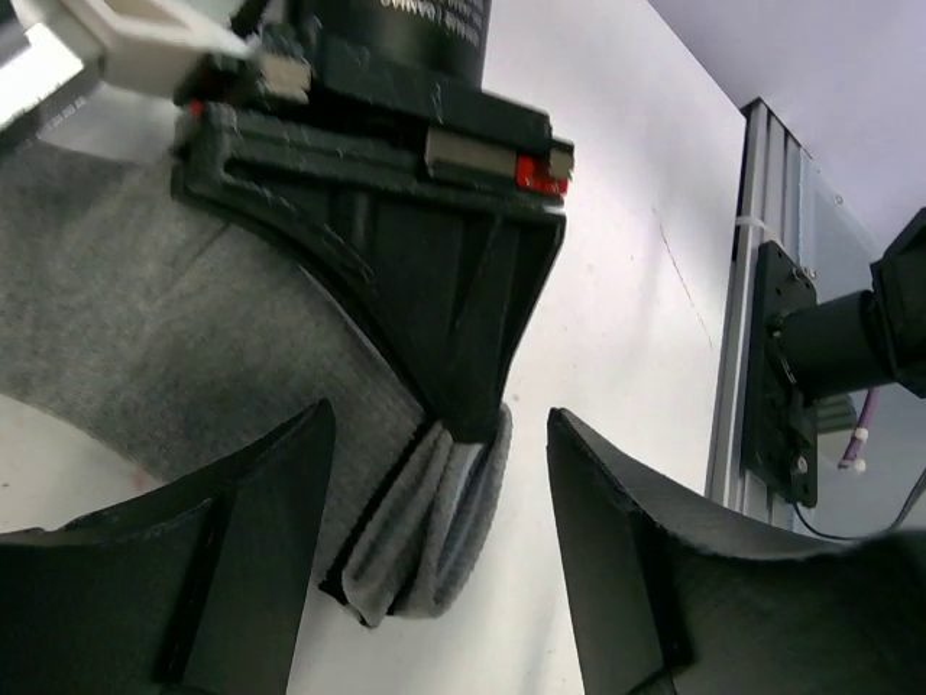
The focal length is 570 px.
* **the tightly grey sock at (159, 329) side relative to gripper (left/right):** Left
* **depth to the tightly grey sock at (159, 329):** 18 cm
